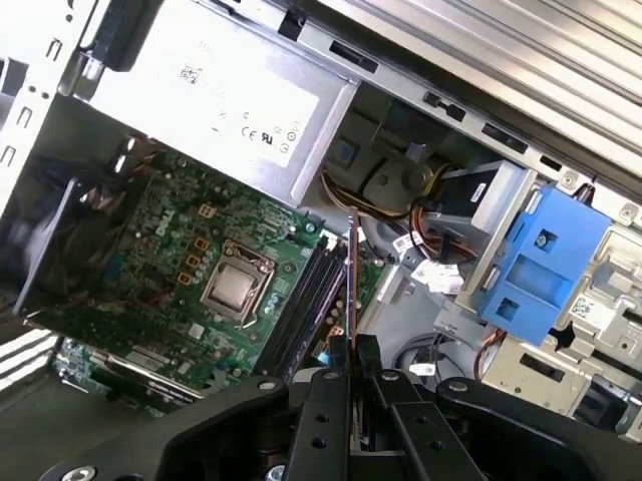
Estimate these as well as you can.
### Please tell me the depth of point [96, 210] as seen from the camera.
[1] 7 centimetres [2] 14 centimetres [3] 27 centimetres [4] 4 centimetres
3

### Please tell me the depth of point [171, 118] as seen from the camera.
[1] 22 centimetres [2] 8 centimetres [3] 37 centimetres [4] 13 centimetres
1

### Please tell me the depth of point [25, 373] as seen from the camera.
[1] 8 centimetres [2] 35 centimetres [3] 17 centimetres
2

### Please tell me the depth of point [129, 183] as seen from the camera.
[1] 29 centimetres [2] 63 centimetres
1

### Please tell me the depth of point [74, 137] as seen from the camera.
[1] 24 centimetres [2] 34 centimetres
1

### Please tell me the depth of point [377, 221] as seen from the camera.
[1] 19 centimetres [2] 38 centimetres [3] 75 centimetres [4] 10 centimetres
2

